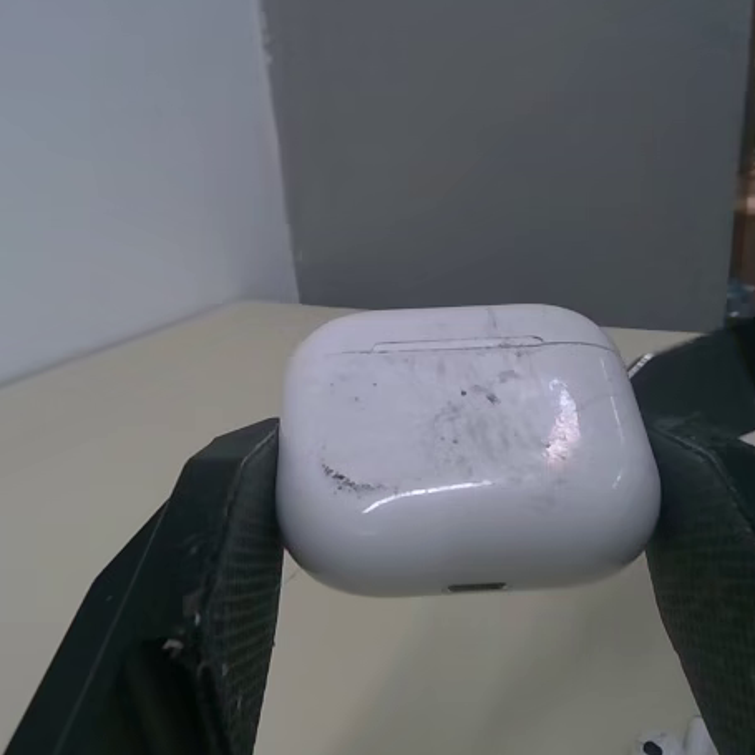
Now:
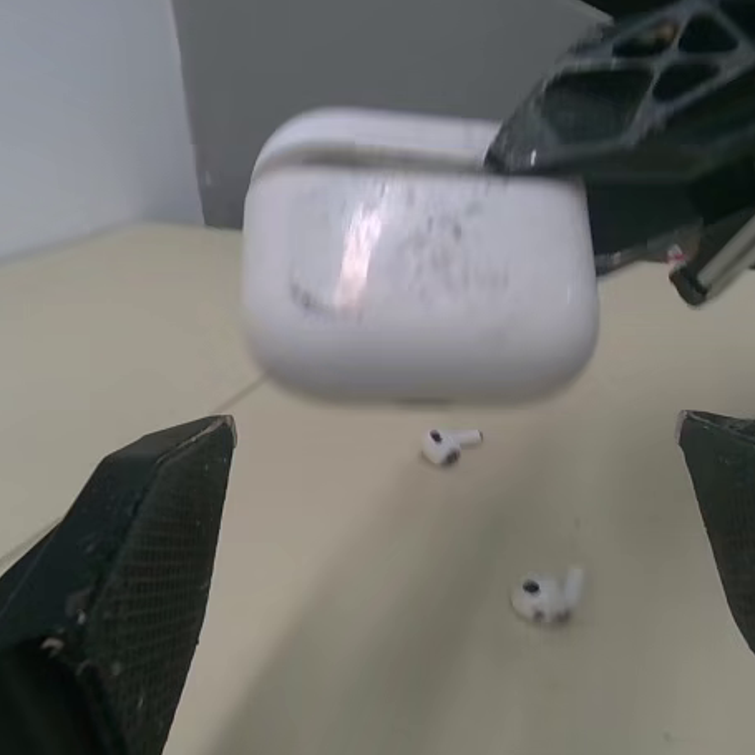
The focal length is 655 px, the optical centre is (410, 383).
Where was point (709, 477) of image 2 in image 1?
on the gripper
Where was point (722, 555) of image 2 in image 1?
on the gripper
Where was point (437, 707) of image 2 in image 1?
out of view
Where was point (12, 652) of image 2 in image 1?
on the gripper
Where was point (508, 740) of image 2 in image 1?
out of view
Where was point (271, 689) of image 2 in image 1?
out of view
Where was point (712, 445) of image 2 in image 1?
on the gripper
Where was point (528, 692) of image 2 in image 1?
out of view
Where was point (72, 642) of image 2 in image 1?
on the gripper
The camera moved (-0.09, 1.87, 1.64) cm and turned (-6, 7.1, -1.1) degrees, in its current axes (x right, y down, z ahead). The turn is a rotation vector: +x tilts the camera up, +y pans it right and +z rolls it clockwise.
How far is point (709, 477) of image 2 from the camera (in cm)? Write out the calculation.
Match in image 1: it moves with the camera, so can't triangulate
Depth ~ 9.2 cm
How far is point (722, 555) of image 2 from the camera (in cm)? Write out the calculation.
Match in image 1: it moves with the camera, so can't triangulate
Depth ~ 9.0 cm
